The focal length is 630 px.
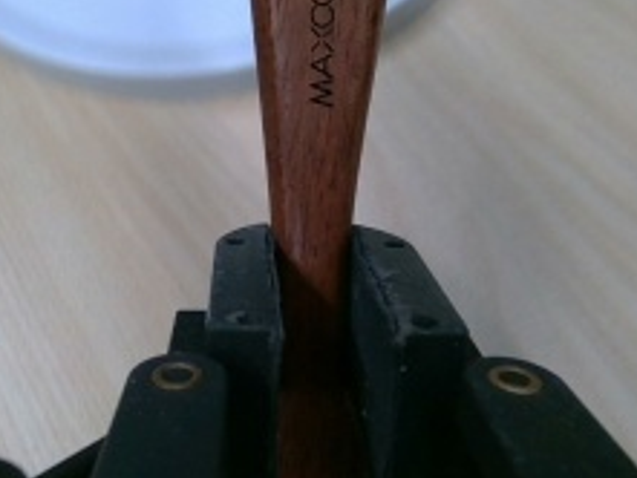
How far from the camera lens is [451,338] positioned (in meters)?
0.075

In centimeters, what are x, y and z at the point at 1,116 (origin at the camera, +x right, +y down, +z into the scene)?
(-9.6, -3.7, 17.9)

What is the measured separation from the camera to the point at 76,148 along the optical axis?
0.175m

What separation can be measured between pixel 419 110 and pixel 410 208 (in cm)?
3.0

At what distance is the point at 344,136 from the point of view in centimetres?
9.1

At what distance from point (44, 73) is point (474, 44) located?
0.423 ft

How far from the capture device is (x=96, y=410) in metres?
0.150

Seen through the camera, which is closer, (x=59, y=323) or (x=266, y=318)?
(x=266, y=318)

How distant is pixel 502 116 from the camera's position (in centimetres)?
18.1

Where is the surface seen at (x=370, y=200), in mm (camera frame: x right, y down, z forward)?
(13, -11, 171)

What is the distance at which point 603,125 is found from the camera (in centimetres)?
18.0

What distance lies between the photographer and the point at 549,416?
6.6 centimetres

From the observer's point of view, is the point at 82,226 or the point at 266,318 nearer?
the point at 266,318

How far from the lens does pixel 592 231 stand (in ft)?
0.556

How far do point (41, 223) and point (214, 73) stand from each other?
64 millimetres

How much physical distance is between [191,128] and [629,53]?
5.00 inches

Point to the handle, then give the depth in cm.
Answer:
(324, 59), 8.7 cm

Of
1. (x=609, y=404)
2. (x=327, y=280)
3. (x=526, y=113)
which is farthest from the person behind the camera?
(x=526, y=113)
